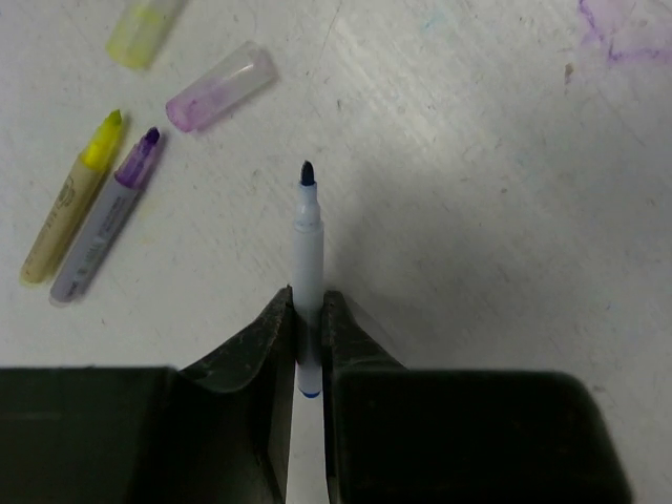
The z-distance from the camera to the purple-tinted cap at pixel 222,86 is 148 mm.
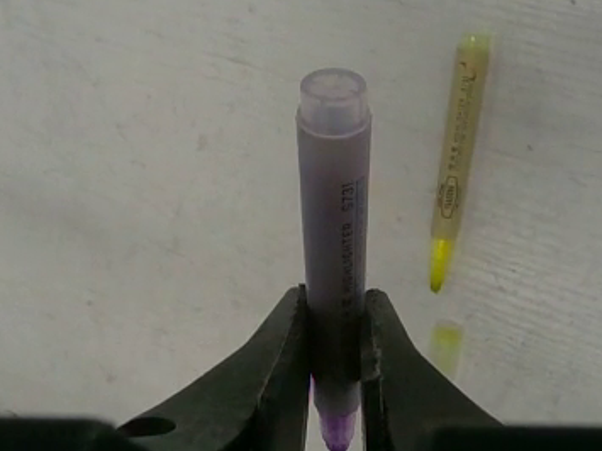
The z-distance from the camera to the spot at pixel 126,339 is 364 mm.
